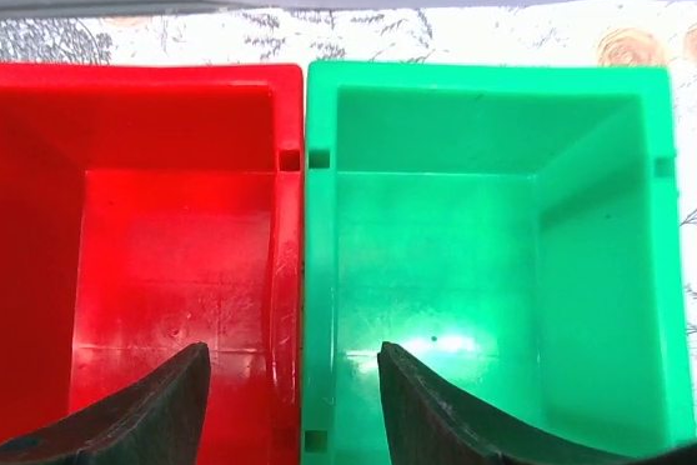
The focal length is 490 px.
### Need to know: does aligning with the green tray at (492, 206) require a leftward move of the jaws? Reply YES or NO.
NO

### Is the red tray at (120, 228) left or right of the gripper, and by how much? (Unit: m)
Left 0.085 metres

### What forward distance along the gripper's axis separates the fingertips from the red tray at (120, 228)? (Unit: m)
About 0.095 metres

### if the hand moves 0.14 metres straight ahead, does it still fall short of the green tray at (492, 206)
Reply YES or NO.
NO

